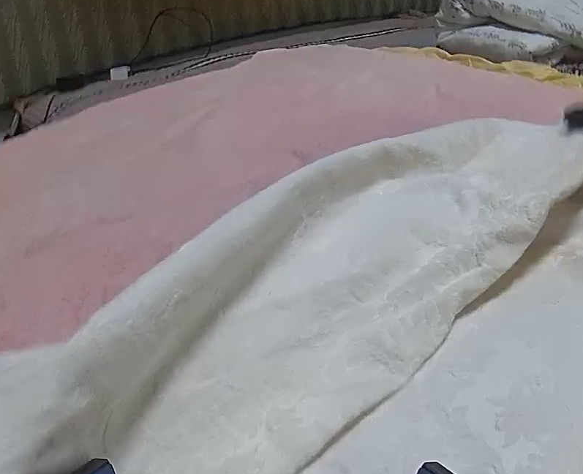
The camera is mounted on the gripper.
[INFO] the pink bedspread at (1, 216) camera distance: 15.9 in.
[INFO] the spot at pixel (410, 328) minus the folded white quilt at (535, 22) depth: -28.4 in.
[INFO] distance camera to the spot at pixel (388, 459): 5.9 in.
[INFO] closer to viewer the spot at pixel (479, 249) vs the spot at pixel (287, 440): The spot at pixel (287, 440).
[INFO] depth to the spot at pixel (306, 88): 24.5 in.
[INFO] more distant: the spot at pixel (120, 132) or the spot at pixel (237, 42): The spot at pixel (237, 42).
